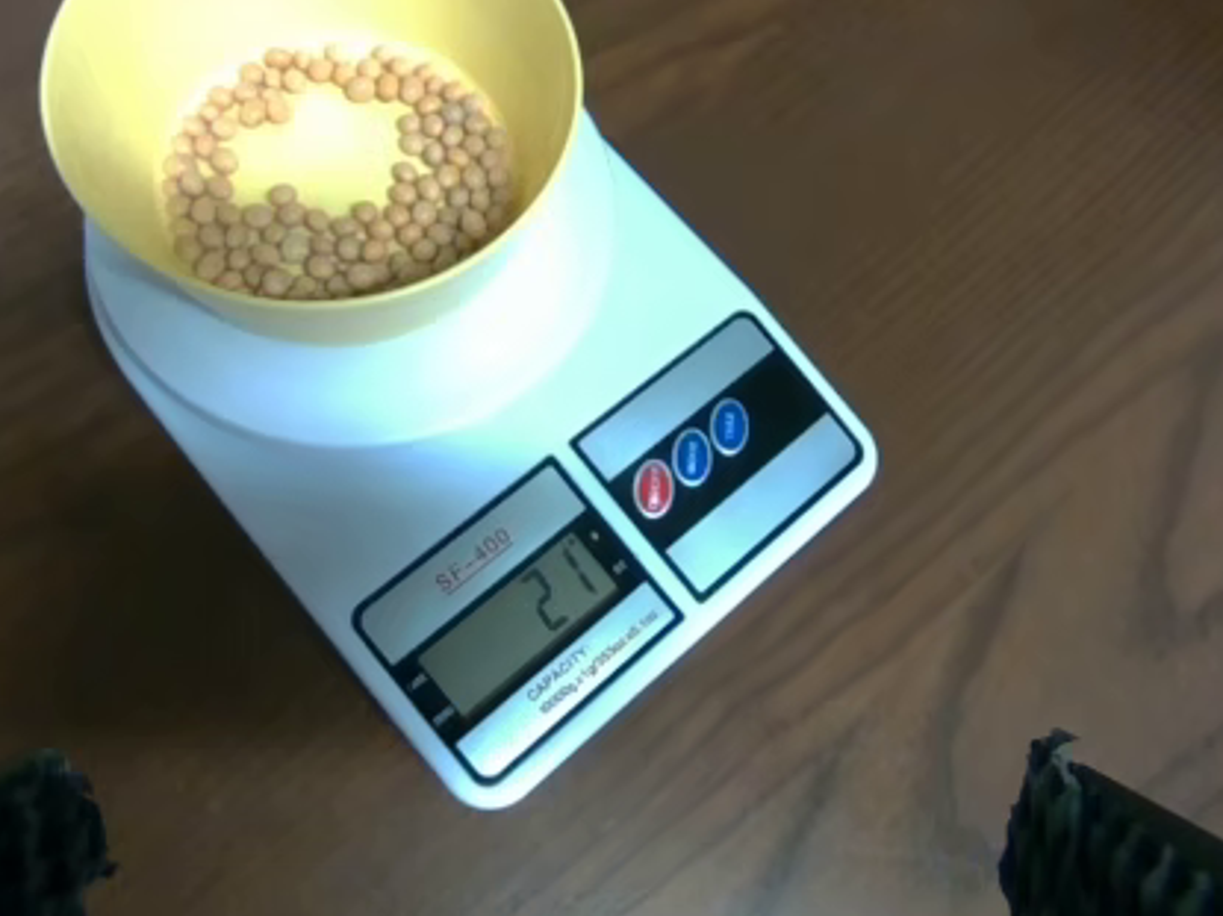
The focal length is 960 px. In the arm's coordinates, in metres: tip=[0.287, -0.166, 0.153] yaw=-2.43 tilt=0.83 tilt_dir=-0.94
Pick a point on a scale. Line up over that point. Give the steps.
Scale: pixel (761, 331)
Spot straight below the gripper: (497, 832)
Gap right in the image ≈ 0.070 m
Gap up in the image ≈ 0.136 m
Image right, in the arm's axes = (cos(yaw), sin(yaw)) = (cos(-2.43), sin(-2.43)) = (-0.757, -0.653)
Image up, in the arm's axes = (-sin(yaw), cos(yaw)) = (0.653, -0.757)
Move = gap right * image right + gap up * image up = 0.070 * (-0.757, -0.653) + 0.136 * (0.653, -0.757) = (0.036, -0.149) m
Target = tip + move = (0.287, -0.166) + (0.036, -0.149) = (0.323, -0.315) m
Distance to move = sqrt(0.036^2 + (-0.149)^2) = 0.153 m
Lined up before moving (within 0.02 m)? 0.153 >= 0.02, so no
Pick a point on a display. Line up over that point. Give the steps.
Display: pixel (531, 614)
Spot straight below the gripper: (497, 832)
Gap right in the image ≈ 0.006 m
Gap up in the image ≈ 0.053 m
Image right, in the arm's axes = (cos(yaw), sin(yaw)) = (cos(-2.43), sin(-2.43)) = (-0.757, -0.653)
Image up, in the arm's axes = (-sin(yaw), cos(yaw)) = (0.653, -0.757)
Move = gap right * image right + gap up * image up = 0.006 * (-0.757, -0.653) + 0.053 * (0.653, -0.757) = (0.030, -0.044) m
Target = tip + move = (0.287, -0.166) + (0.030, -0.044) = (0.317, -0.210) m
Distance to move = sqrt(0.030^2 + (-0.044)^2) = 0.053 m
Lined up before moving (within 0.02 m)? 0.053 >= 0.02, so no
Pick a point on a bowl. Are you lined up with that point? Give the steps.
Bowl: pixel (101, 83)
Spot straight below the gripper: (497, 832)
Gap right in the image ≈ -0.101 m
Gap up in the image ≈ 0.161 m
Image right, in the arm's axes = (cos(yaw), sin(yaw)) = (cos(-2.43), sin(-2.43)) = (-0.757, -0.653)
Image up, in the arm's axes = (-sin(yaw), cos(yaw)) = (0.653, -0.757)
Move = gap right * image right + gap up * image up = -0.101 * (-0.757, -0.653) + 0.161 * (0.653, -0.757) = (0.182, -0.056) m
Target = tip + move = (0.287, -0.166) + (0.182, -0.056) = (0.469, -0.222) m
Distance to move = sqrt(0.182^2 + (-0.056)^2) = 0.190 m
Lined up (within 0.02 m)? 0.190 >= 0.02, so no
